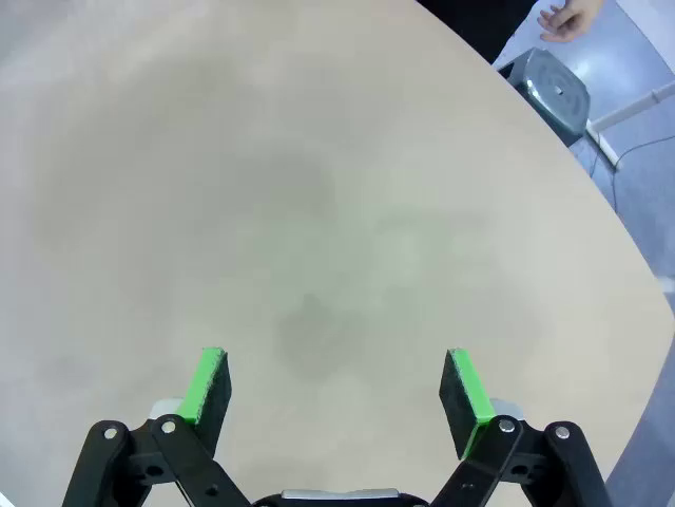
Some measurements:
how far away is the point at x=119, y=220 from the camera in this shot
Answer in millimeters.

approx. 238 millimetres

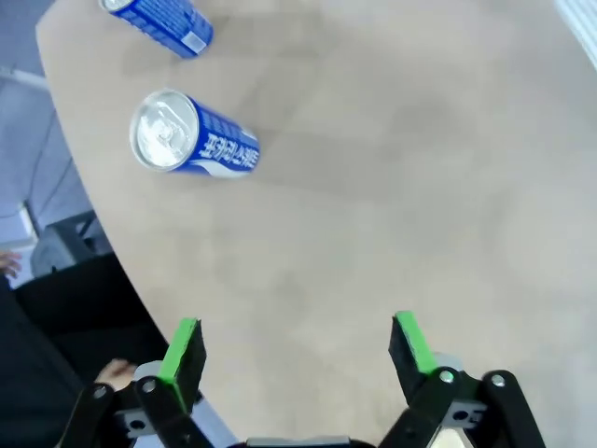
how far away is the point at x=15, y=231 from the camera in this shot
Answer in millimeters.

approx. 1497 millimetres

